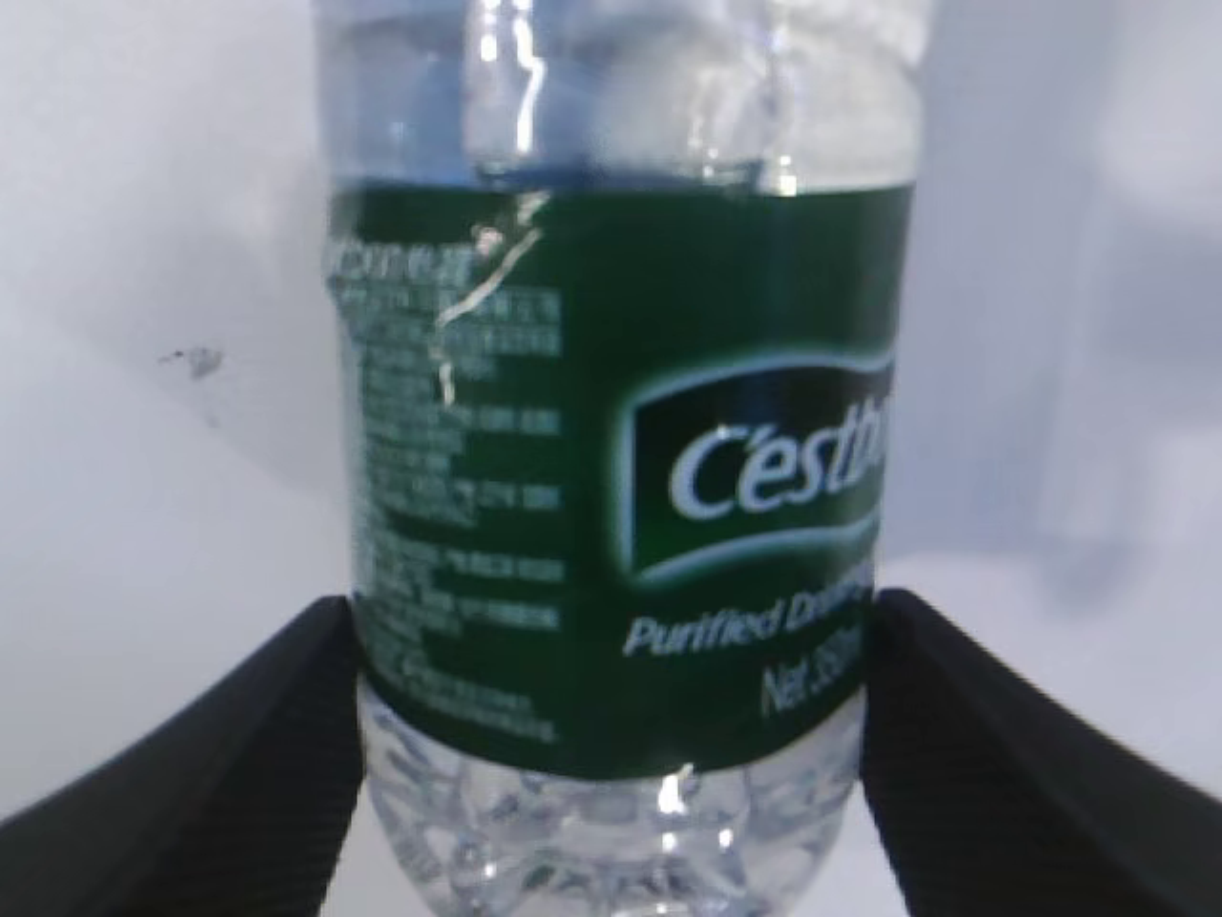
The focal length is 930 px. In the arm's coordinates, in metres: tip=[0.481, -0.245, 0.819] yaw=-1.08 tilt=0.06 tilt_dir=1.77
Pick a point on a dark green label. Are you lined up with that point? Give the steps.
Dark green label: at (621, 396)
Going straight down, the gripper lands at: (605, 618)
Offset right in the picture ≈ 0.003 m
Offset up in the picture ≈ 0.042 m
Picture right, in the arm's axes = (cos(yaw), sin(yaw)) = (cos(-1.08), sin(-1.08)) = (0.471, -0.882)
Picture up, in the arm's axes = (-sin(yaw), cos(yaw)) = (0.882, 0.471)
Move = offset right * picture right + offset up * picture up = 0.003 * (0.471, -0.882) + 0.042 * (0.882, 0.471) = (0.038, 0.017) m
Target = tip + move = (0.481, -0.245) + (0.038, 0.017) = (0.519, -0.228) m
Length of the move = sqrt(0.038^2 + 0.017^2) = 0.042 m
Lined up (within 0.02 m)? 0.042 >= 0.02, so no
